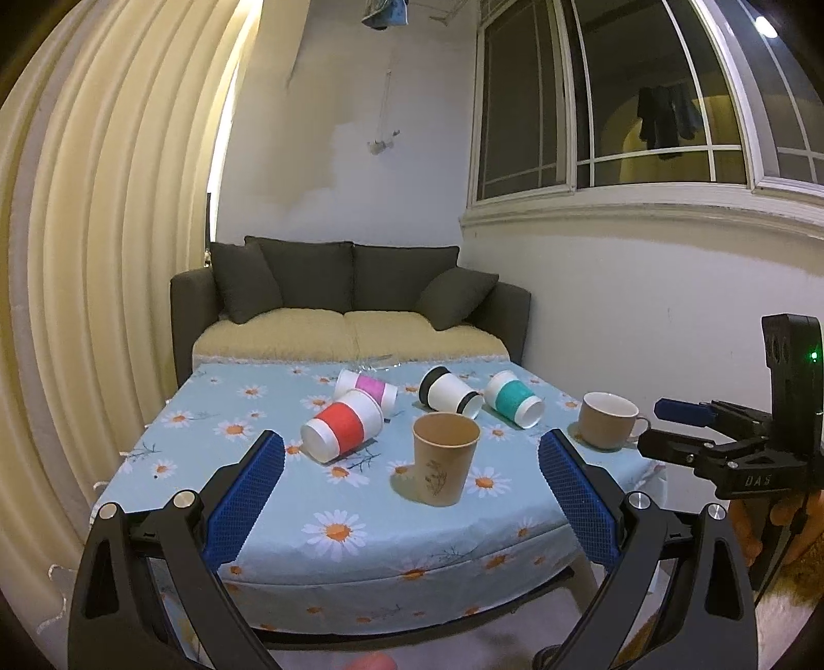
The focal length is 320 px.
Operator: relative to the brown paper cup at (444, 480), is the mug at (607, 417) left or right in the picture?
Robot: right
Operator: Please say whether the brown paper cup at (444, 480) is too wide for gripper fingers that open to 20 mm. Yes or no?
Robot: yes
